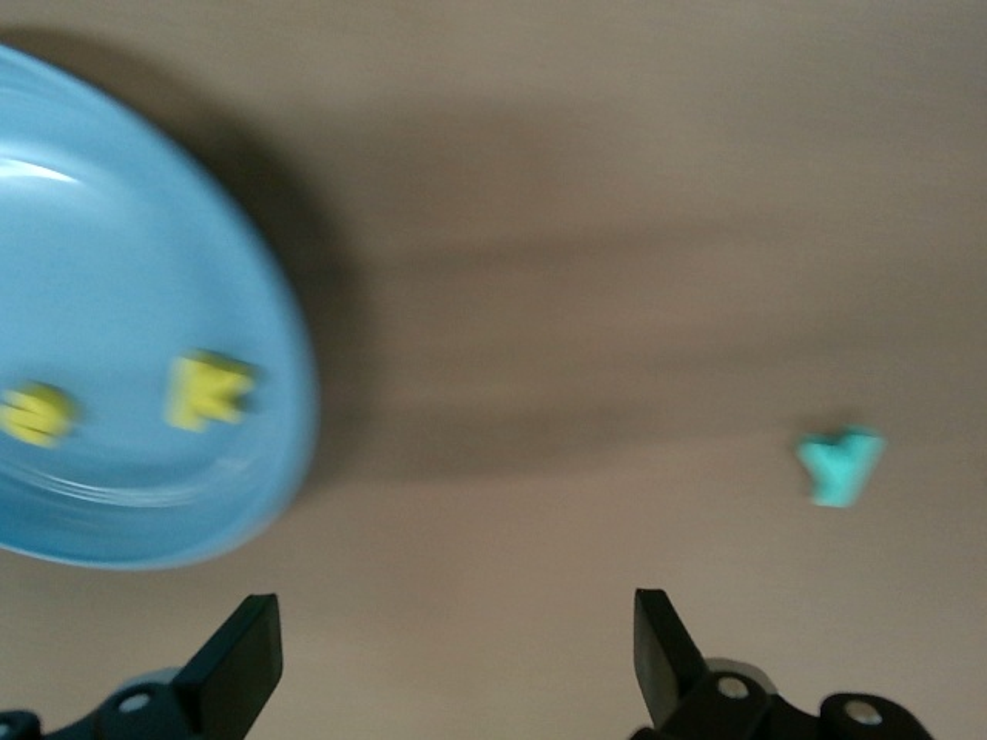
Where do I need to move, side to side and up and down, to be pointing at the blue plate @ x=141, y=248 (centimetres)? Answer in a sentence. The move is 11.1 centimeters to the left and 10.2 centimeters up.
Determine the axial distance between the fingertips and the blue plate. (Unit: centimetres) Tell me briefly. Approximately 4.6 centimeters.
